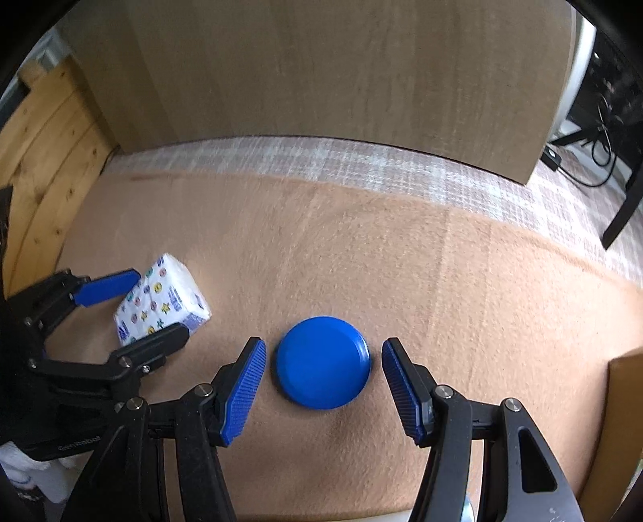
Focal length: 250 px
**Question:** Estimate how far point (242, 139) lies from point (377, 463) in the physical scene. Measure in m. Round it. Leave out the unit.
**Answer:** 0.30

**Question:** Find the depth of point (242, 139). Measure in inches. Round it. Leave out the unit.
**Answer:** 9

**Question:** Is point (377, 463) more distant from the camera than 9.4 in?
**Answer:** No.

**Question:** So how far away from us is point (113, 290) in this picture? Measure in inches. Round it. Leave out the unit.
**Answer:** 5

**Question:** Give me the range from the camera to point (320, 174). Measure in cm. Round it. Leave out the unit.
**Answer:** 18

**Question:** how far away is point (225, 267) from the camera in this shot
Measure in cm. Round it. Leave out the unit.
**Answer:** 17

